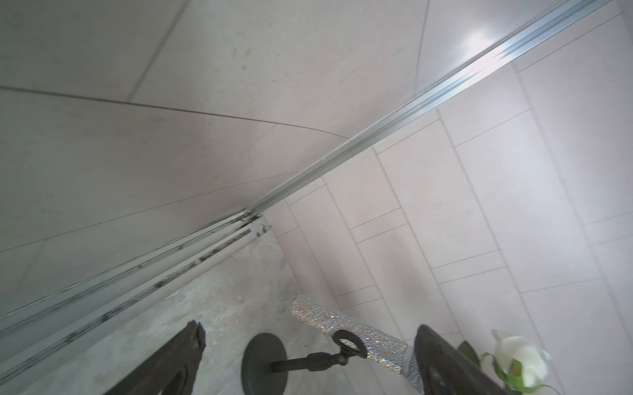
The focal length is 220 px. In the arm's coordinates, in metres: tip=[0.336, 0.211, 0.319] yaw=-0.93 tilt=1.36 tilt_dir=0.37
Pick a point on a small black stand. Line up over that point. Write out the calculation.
Small black stand: at (267, 365)
Where the gripper would land: (82, 383)
Error right in the picture: about 0.253 m
Error up in the picture: about 0.045 m
Picture right, in the arm's axes = (cos(yaw), sin(yaw)) = (cos(-0.93), sin(-0.93)) = (0.598, -0.802)
Picture up, in the arm's axes = (-sin(yaw), cos(yaw)) = (0.802, 0.598)
Move = error right * picture right + error up * picture up = 0.253 * (0.598, -0.802) + 0.045 * (0.802, 0.598) = (0.187, -0.176) m
Goal = tip + move = (0.336, 0.211) + (0.187, -0.176) = (0.523, 0.035) m
Distance to move = sqrt(0.187^2 + (-0.176)^2) = 0.257 m
Already lined up (within 0.02 m)? 0.257 >= 0.02, so no
